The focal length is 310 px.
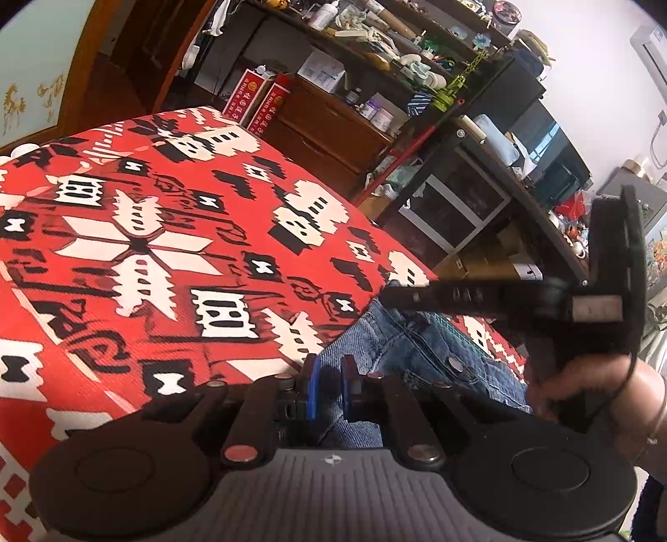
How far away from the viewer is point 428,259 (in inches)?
64.54

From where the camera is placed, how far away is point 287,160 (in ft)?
1.16

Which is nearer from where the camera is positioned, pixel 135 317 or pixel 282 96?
pixel 135 317

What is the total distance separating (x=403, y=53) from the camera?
1.03 metres

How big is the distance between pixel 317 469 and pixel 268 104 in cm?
154.7

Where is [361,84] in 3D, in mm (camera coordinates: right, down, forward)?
(126, -942, 1189)

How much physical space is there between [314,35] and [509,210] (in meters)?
1.27

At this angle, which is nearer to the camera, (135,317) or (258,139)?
(135,317)

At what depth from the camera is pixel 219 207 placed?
22.0cm

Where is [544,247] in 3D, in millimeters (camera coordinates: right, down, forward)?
(1042, -210, 1274)

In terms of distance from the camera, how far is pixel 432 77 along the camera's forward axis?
1.05 metres

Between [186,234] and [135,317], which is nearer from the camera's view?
[135,317]

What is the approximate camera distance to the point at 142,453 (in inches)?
2.04

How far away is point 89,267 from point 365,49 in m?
1.29

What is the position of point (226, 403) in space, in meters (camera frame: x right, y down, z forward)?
(-0.031, 0.033, 0.082)

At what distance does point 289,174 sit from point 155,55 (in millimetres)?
1599

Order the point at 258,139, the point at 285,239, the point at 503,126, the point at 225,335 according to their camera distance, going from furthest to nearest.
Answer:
1. the point at 503,126
2. the point at 258,139
3. the point at 285,239
4. the point at 225,335

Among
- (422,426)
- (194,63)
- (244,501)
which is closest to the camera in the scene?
(244,501)

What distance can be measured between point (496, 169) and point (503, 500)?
1.25 m

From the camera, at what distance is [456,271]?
146.3 centimetres

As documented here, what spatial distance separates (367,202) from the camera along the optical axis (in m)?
1.29

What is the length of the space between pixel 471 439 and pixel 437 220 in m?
1.59

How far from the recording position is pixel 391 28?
1.05m
